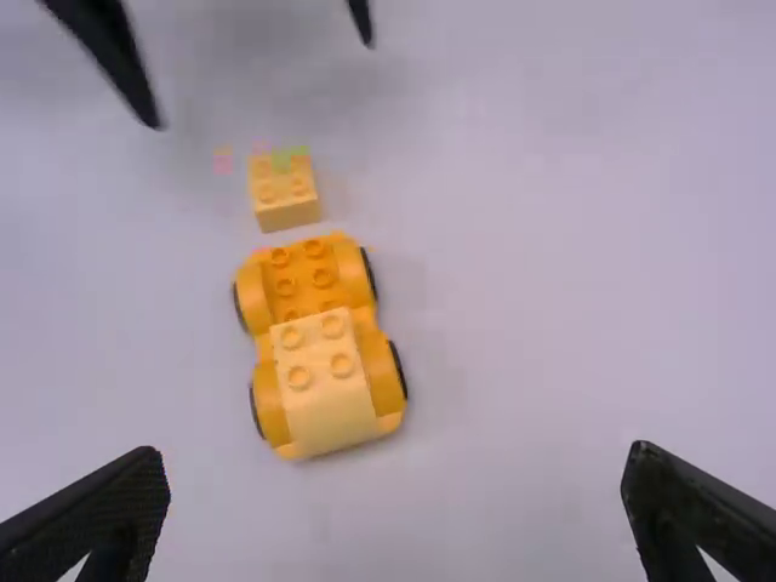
Along the gripper's pointing direction, the pale yellow block at pixel [321, 378] lies ahead of the fingertips by 72 millimetres.
The lateral offset of the pale yellow block at pixel [321, 378] from the gripper fingertips is 26 millimetres to the left.
